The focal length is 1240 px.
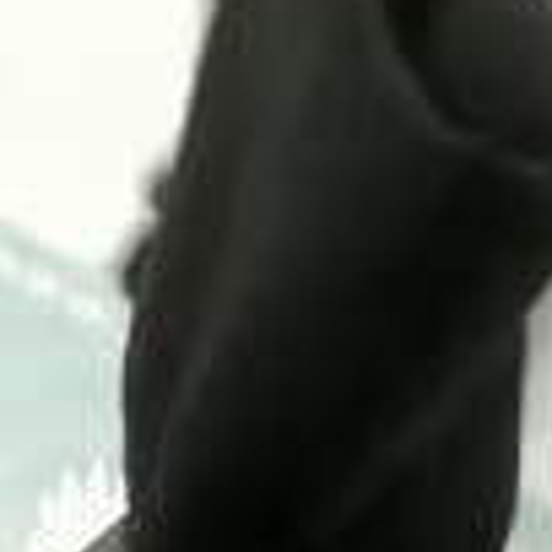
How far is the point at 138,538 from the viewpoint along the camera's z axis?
172 mm

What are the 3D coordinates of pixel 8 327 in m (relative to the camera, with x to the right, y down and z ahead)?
(-0.119, 0.023, 0.546)

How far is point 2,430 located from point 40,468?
1.24 inches

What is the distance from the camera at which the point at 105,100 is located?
1.627ft

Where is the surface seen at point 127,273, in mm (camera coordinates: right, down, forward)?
(-59, -1, 486)

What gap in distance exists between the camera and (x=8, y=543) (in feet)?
1.801

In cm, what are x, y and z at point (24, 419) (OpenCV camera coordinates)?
(-11.1, 6.3, 53.8)

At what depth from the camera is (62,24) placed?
516 mm

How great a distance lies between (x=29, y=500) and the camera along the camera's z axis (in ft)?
1.761

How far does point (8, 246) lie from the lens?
0.545 meters

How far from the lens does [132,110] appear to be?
1.590ft

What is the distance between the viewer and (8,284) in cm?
54.5

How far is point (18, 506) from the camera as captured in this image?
0.543 metres
